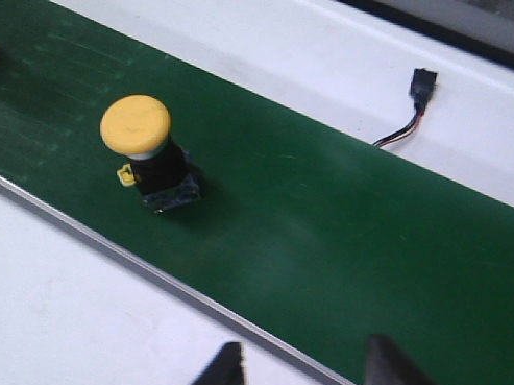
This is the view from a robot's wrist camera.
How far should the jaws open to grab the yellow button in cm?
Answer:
3.7 centimetres
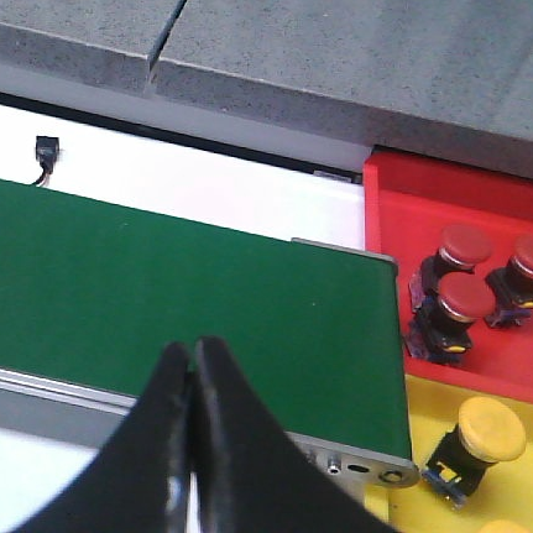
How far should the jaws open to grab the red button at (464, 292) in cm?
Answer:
3.6 centimetres
